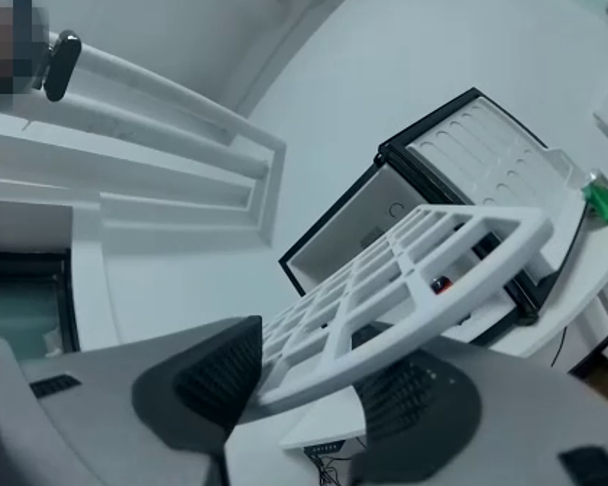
Give the pixel coordinates of the fridge. (421, 190)
Could you check if the surface at (381, 385) is closer to the camera than 0.2 m? Yes.
